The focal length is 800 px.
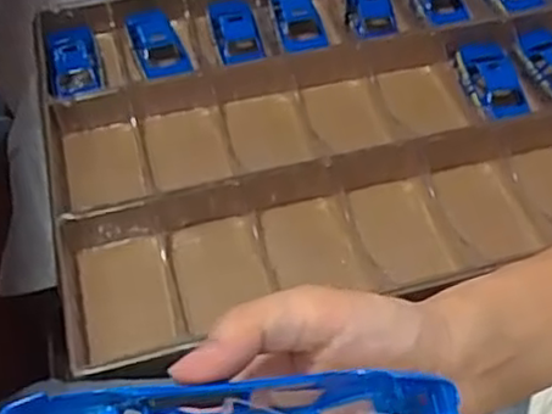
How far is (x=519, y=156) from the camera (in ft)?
2.525

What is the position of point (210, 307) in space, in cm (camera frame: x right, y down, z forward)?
(-5.5, 8.5, 68.4)

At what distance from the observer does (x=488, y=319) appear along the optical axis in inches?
11.02

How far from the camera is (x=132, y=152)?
783 millimetres

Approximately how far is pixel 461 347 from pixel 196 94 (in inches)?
22.67

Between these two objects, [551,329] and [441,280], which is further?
[441,280]

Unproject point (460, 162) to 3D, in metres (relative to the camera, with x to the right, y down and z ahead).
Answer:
(0.177, -0.043, 0.759)

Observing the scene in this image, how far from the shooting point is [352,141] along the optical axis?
883 millimetres

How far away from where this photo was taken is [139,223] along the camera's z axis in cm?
71.2

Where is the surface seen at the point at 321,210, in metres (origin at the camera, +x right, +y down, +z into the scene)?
(0.042, 0.003, 0.740)

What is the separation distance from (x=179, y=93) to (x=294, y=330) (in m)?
0.583

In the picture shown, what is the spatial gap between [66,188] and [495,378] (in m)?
0.556

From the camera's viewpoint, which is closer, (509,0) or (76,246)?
(76,246)

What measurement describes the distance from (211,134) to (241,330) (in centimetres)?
57.1

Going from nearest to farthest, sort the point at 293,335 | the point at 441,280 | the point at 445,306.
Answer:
1. the point at 293,335
2. the point at 445,306
3. the point at 441,280

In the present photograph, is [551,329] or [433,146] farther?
[433,146]

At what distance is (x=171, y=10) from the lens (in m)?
0.901

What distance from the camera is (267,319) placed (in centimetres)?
23.7

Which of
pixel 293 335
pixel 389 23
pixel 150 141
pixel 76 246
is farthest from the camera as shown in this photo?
pixel 389 23

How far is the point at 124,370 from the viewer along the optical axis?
58.4 centimetres

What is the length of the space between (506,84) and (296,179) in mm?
248

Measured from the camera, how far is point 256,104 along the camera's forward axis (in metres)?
0.827

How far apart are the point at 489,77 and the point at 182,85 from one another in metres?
0.312
